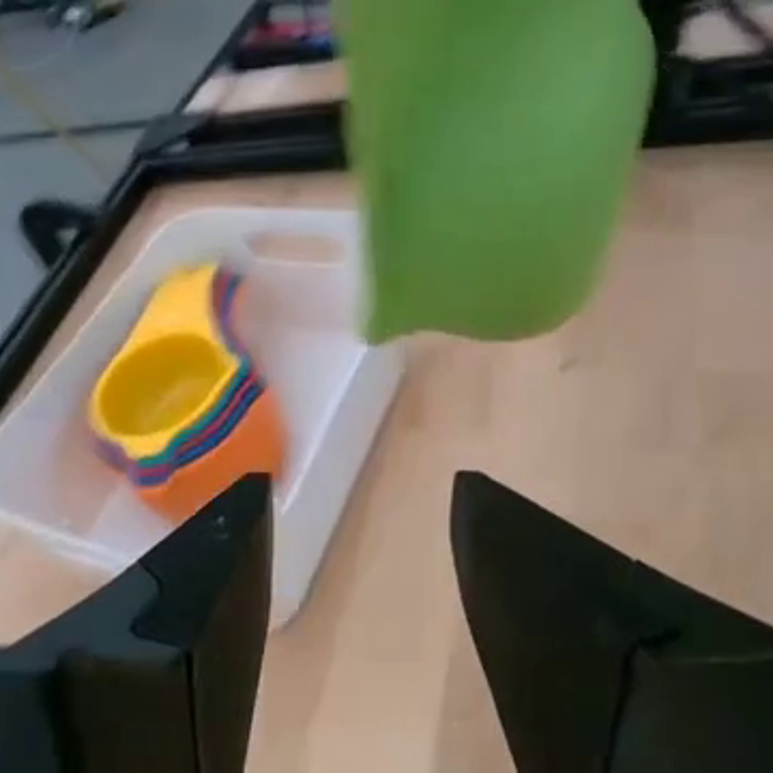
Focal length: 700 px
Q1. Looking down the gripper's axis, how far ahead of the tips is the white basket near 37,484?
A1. 7.3 in ahead.

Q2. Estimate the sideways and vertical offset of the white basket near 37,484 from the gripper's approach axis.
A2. The sideways and vertical offset from the gripper's axis to the white basket near 37,484 is 5.2 in left and 3.6 in down.

